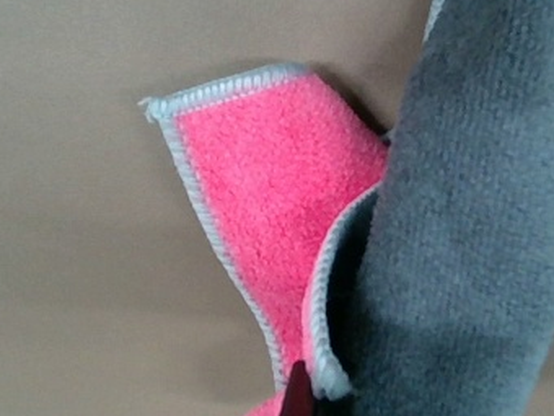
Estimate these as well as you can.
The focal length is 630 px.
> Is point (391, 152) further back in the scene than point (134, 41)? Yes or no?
No
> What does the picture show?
It shows a close-up of pink and grey-blue fuzzy cloth with pale stitched edges on a beige-brown surface.
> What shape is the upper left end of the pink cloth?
A flat-ended, squared-off corner
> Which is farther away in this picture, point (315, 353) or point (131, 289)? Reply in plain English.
It would be point (131, 289).
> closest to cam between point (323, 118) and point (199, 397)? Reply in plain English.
Point (323, 118) is closest.
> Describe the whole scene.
A bright pink cloth with pale stitched edging lies on a plain beige-brown surface. A grey-blue cloth with similar edging is folded or draped over it on the right. A small dark object shows at the bottom edge.
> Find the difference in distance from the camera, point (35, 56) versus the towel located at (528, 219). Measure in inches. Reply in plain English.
Something like 2.7 inches.
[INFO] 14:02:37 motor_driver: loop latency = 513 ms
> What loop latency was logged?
The logged loop latency was 513 ms.
